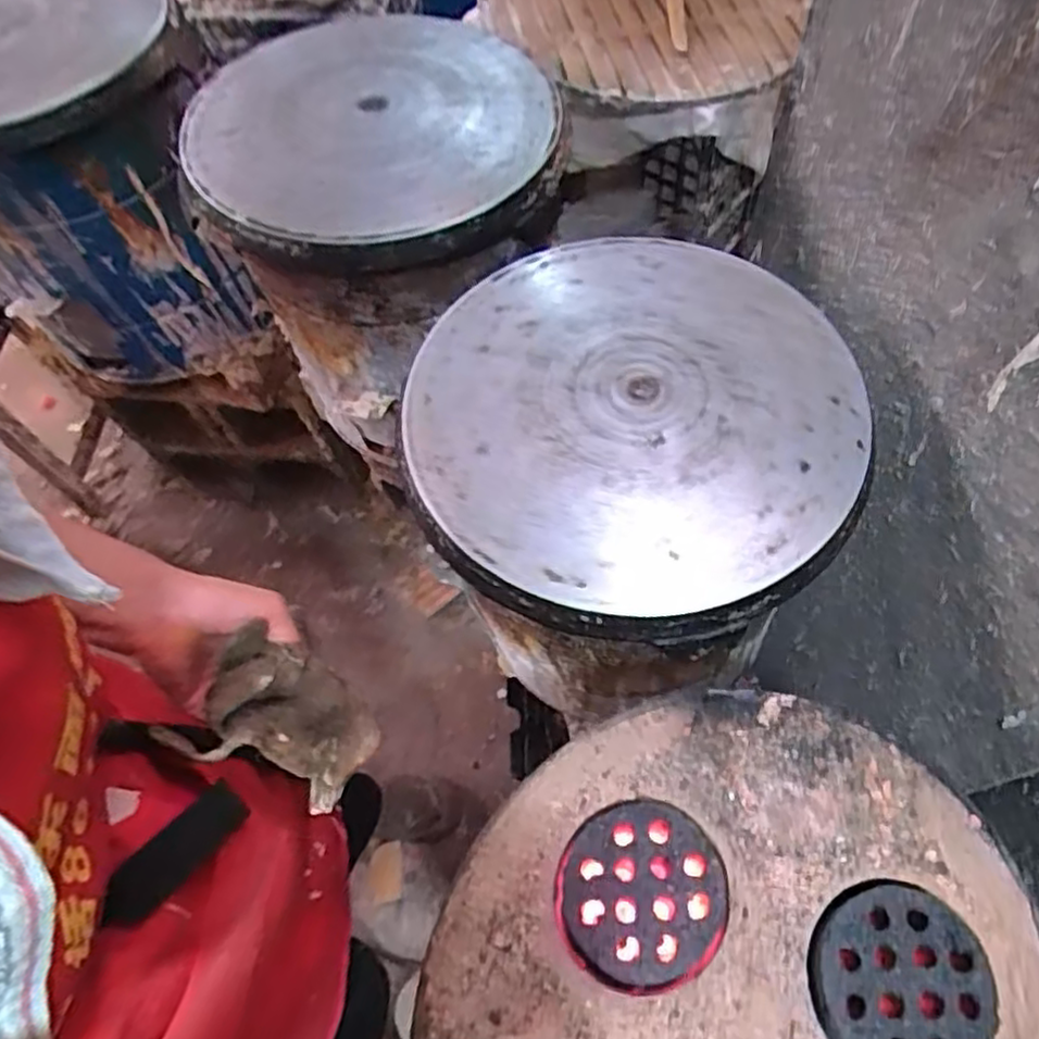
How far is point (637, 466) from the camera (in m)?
0.58
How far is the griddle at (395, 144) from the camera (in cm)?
76.0
